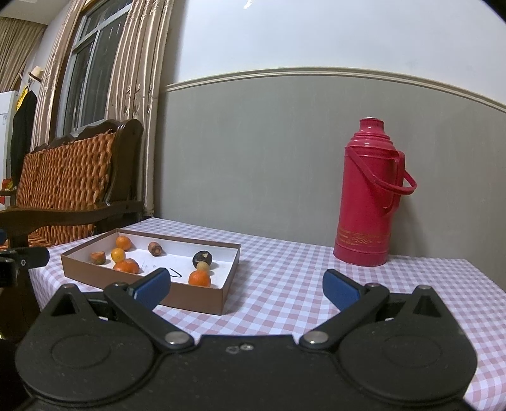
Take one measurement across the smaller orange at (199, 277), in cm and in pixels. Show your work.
True size ≈ 3.6 cm
Edges: (189, 276), (210, 279)
Size in pixels = √((210 - 189)² + (279 - 276)²) = 21 px
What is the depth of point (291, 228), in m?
0.743
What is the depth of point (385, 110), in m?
0.572
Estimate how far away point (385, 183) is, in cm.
42.9
